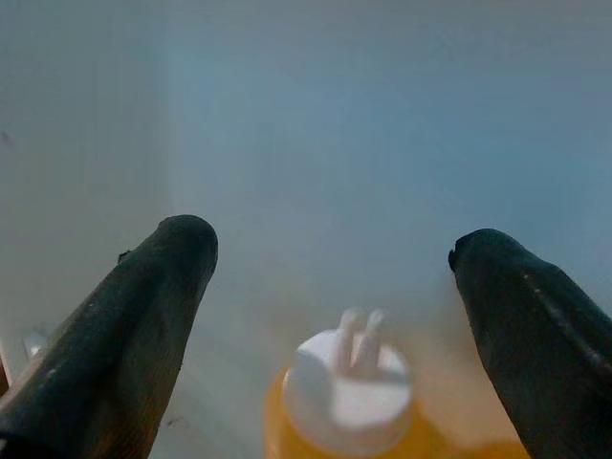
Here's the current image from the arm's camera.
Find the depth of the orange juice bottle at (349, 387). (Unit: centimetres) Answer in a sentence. The depth of the orange juice bottle at (349, 387) is 10.6 centimeters.
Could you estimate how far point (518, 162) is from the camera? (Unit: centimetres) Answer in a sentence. From the lens, point (518, 162) is about 9.4 centimeters away.
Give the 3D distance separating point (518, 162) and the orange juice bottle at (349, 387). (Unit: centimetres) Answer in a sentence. The direct distance between point (518, 162) and the orange juice bottle at (349, 387) works out to 7.3 centimeters.
